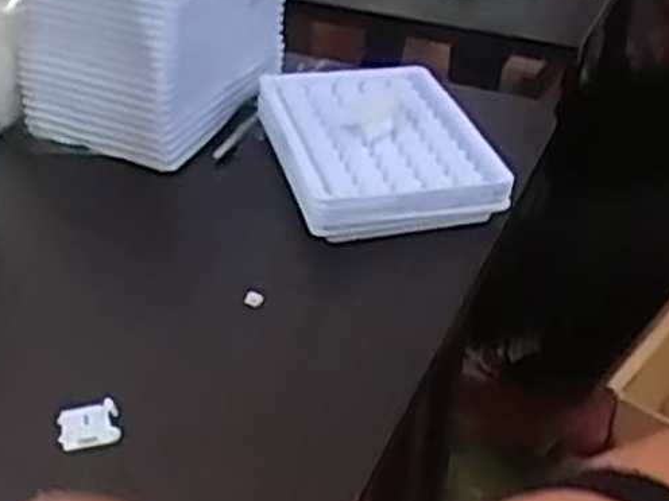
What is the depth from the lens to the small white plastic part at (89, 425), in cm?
37.7
